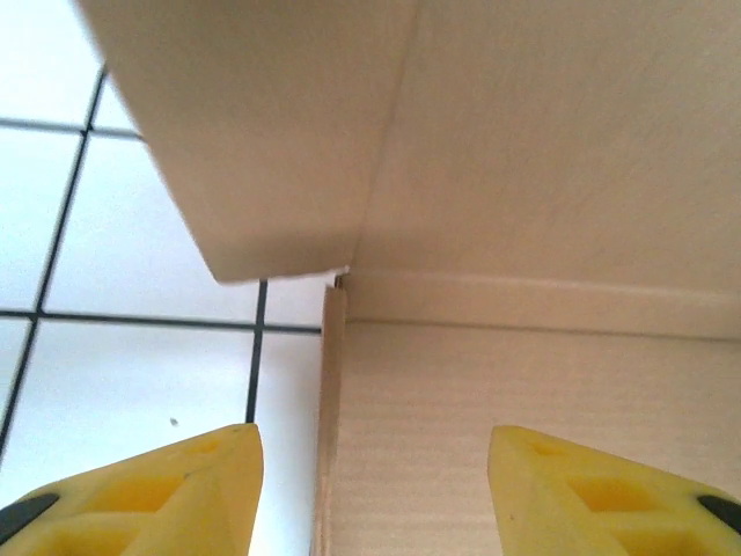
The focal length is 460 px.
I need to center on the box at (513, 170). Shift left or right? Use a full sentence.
To grasp the box at (513, 170), the jaws have to slide right.
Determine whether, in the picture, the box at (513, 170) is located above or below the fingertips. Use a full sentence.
In the picture, the box at (513, 170) is above the fingertips.
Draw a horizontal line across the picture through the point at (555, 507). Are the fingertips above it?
Yes.
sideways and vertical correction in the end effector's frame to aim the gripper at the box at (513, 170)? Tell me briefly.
Go 35 millimeters to the right and 46 millimeters up.
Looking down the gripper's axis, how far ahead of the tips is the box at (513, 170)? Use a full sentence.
The fingertips would come level with the box at (513, 170) after a forward move of 47 millimeters.
